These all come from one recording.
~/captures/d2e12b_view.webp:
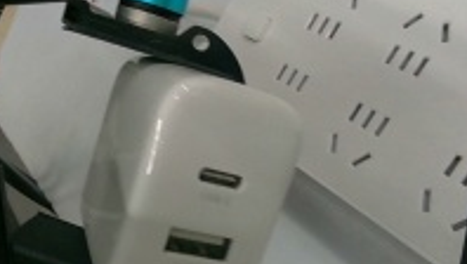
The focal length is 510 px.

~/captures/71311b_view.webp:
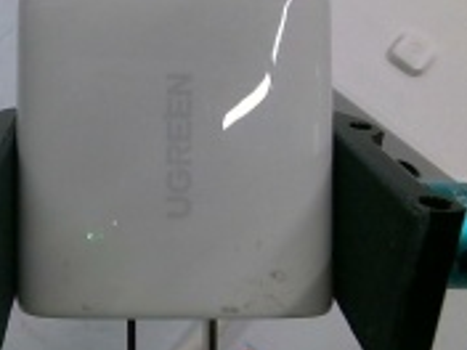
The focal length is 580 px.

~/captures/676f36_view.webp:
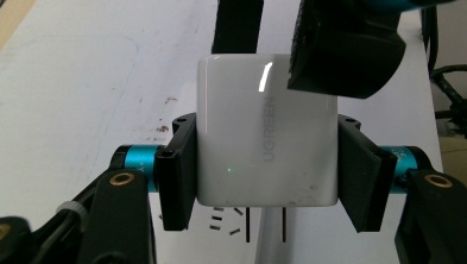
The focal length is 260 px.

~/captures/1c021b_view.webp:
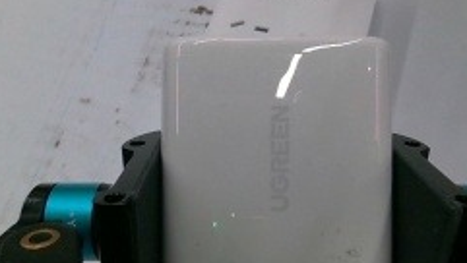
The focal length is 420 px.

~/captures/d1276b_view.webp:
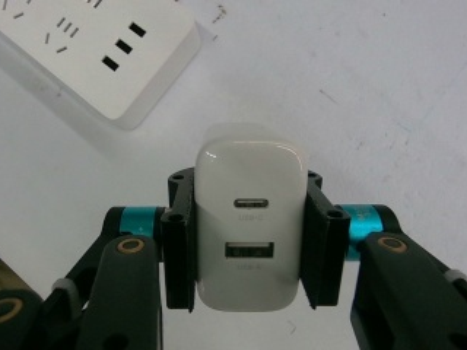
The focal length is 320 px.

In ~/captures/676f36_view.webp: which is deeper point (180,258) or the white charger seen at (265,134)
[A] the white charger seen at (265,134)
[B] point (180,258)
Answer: B
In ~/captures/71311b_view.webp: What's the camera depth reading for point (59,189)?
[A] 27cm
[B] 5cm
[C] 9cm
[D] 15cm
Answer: C
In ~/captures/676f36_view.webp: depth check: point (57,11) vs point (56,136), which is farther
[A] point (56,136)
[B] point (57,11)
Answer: B
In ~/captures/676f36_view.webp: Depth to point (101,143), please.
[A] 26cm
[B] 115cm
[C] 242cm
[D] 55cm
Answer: A
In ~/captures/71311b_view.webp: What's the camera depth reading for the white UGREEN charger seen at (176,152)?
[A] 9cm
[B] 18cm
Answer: A
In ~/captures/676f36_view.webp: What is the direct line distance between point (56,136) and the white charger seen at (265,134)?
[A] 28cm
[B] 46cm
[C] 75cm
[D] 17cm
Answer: A
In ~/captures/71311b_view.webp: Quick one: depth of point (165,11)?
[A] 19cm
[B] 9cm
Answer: B
